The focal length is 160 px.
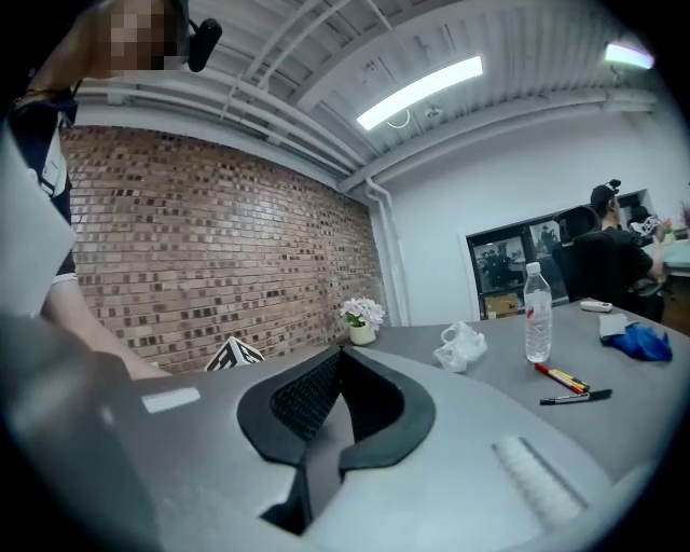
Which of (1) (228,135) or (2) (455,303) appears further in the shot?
(2) (455,303)

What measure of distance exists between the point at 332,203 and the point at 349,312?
5.727 ft

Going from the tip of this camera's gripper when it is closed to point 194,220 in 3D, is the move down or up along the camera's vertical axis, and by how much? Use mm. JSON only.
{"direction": "up", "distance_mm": 386}

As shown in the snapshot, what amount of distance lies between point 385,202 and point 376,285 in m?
1.316

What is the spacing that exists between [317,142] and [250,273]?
1471mm

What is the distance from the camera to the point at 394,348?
21.69 inches

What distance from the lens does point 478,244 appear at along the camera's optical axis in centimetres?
183.9

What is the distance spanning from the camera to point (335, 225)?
201.1 cm

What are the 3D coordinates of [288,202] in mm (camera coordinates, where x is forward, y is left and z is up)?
(1505, 544, 674)

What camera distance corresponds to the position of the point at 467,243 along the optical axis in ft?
6.027

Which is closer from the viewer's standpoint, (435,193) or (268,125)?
(268,125)

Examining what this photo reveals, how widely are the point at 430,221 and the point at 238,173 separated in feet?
7.768

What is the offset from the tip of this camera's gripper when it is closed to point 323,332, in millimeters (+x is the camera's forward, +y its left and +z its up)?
(1417, 181, -562)

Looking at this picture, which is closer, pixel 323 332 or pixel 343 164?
pixel 323 332

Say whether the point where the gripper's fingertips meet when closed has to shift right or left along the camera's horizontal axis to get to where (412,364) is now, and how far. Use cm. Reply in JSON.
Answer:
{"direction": "right", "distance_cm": 4.6}

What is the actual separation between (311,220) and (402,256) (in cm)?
136.1

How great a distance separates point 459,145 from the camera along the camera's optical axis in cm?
142.0

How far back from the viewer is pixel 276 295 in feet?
4.047

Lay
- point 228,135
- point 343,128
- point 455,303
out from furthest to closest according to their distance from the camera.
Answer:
1. point 455,303
2. point 343,128
3. point 228,135

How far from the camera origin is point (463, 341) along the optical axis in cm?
36.5

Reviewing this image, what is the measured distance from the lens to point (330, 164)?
1802mm

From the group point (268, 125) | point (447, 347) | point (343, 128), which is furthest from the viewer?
point (343, 128)

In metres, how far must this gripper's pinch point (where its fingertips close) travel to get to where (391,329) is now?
0.762

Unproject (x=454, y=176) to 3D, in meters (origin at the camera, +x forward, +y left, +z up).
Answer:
(1.849, -1.576, 1.327)

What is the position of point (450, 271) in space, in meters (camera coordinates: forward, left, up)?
(1.984, -1.459, -0.018)

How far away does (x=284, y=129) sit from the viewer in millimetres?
1191

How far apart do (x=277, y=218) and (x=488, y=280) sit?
2661 mm
